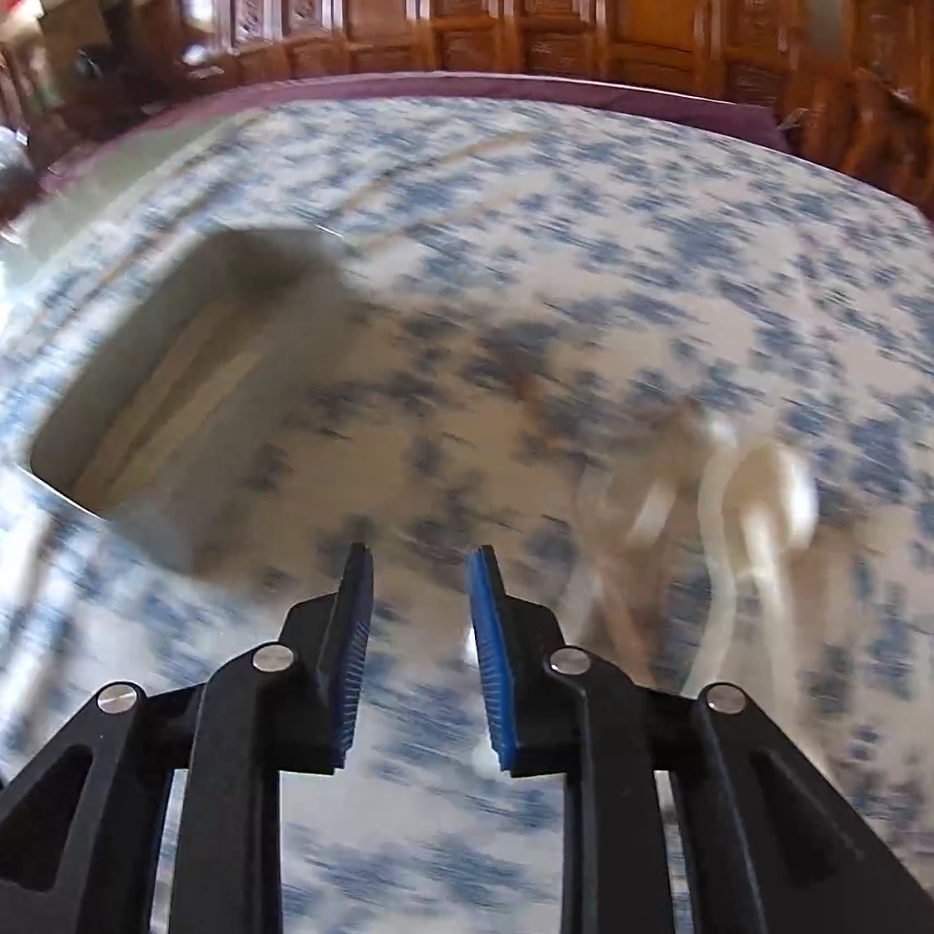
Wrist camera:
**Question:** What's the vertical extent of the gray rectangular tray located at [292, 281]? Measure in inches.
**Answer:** 2 inches

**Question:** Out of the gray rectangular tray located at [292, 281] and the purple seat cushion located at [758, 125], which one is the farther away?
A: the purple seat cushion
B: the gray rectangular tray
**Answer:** A

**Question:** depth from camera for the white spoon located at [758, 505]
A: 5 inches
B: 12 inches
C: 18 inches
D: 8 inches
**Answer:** D

